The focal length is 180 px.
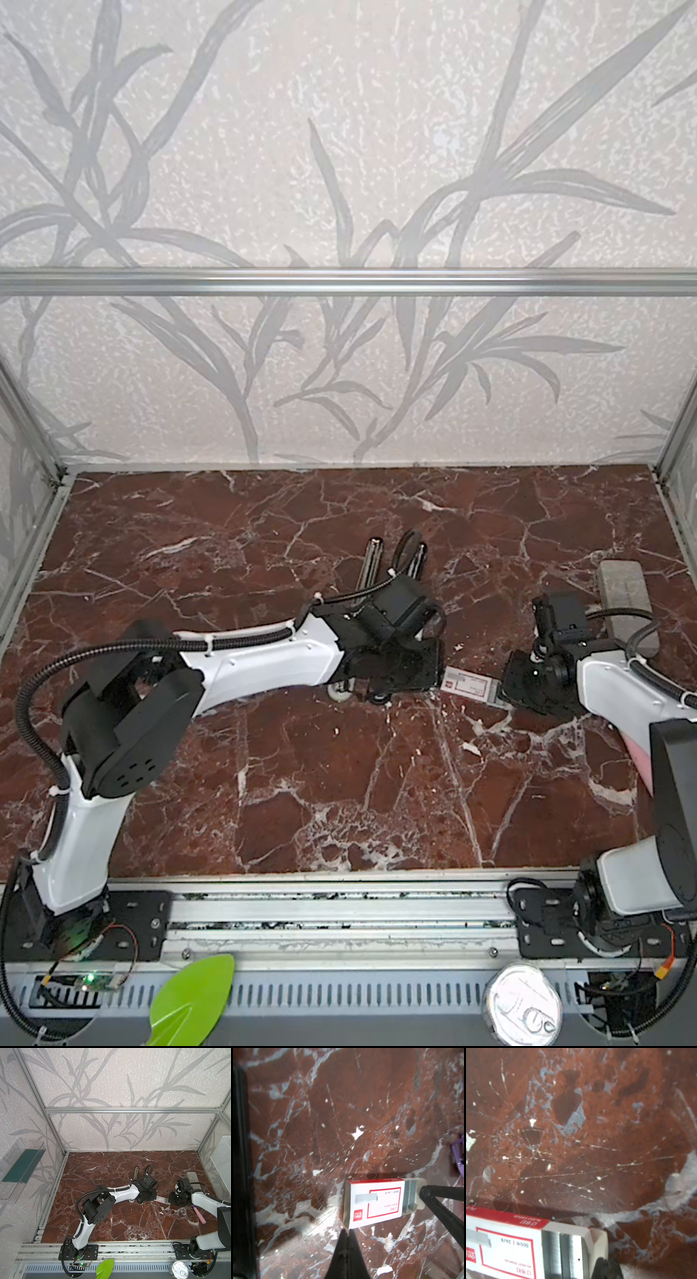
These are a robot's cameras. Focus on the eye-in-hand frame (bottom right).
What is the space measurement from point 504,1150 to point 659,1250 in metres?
0.102

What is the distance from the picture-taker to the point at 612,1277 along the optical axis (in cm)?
7.7

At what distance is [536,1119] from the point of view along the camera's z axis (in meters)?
0.105

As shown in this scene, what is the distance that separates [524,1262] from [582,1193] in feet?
0.172

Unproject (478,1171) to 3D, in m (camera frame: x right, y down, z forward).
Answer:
(-0.066, 0.005, 0.131)

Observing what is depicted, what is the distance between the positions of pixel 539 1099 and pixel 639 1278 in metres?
0.105

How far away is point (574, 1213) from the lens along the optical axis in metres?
0.107

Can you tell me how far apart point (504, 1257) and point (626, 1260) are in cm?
7.4

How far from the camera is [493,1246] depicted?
122 millimetres

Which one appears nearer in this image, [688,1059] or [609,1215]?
[688,1059]

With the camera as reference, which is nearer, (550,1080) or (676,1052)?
(676,1052)

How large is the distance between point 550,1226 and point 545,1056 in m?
0.085

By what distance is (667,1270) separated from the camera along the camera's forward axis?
9.0 centimetres

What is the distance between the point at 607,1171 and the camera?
9.3 cm

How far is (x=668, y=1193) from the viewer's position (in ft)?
0.270

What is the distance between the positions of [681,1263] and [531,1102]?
0.361 feet

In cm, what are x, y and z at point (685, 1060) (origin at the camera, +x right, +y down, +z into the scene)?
(4.3, -3.9, 7.0)

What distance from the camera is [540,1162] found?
109mm

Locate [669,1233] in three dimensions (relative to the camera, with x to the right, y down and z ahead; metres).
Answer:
(0.043, 0.032, 0.086)

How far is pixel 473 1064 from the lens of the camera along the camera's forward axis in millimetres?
115

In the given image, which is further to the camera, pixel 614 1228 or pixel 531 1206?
pixel 531 1206

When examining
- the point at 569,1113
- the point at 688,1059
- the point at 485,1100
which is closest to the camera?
the point at 688,1059

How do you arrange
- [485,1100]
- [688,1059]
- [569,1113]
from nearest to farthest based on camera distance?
[688,1059] < [569,1113] < [485,1100]
